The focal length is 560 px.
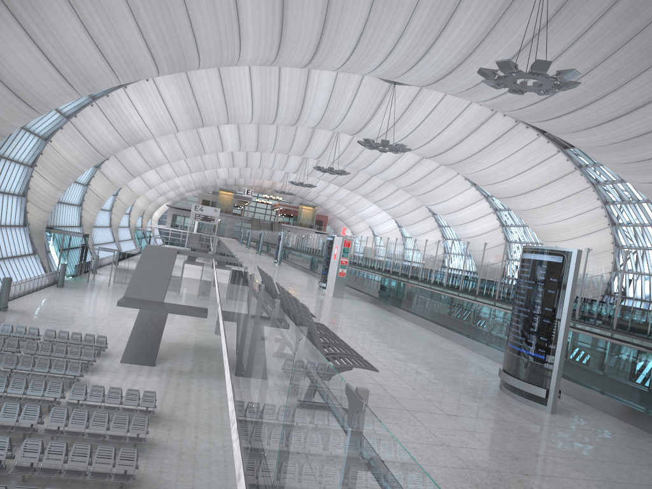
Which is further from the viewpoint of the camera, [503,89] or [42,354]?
[503,89]

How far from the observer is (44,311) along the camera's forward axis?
33.1 meters

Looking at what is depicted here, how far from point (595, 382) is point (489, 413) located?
7.46ft

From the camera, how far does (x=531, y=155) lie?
4653 cm

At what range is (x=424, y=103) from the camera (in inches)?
1720

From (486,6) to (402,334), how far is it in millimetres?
19969

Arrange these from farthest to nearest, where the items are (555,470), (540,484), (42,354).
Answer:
(42,354) > (555,470) > (540,484)

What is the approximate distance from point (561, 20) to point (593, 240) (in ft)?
97.7

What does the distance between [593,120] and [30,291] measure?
1484 inches

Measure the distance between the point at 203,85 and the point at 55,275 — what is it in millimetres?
19288

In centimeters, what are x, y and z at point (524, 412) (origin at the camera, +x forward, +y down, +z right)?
(620, 185, 218)

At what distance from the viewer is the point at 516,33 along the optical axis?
26.8 metres

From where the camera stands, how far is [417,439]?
4627mm

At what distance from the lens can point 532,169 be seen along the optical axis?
4770cm

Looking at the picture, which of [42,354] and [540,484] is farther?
[42,354]

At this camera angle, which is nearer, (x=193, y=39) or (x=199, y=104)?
(x=193, y=39)

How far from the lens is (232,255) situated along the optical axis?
9425mm

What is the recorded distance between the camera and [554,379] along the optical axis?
638 cm

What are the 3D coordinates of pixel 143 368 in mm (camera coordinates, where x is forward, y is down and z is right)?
(24112, 5316, -7790)

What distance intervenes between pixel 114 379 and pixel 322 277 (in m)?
9.59

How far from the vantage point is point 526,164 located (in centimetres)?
4748

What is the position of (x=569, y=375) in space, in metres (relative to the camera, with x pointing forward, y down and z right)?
(7.84, 1.82, 3.38)

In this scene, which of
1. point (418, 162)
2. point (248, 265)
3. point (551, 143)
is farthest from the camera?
point (418, 162)
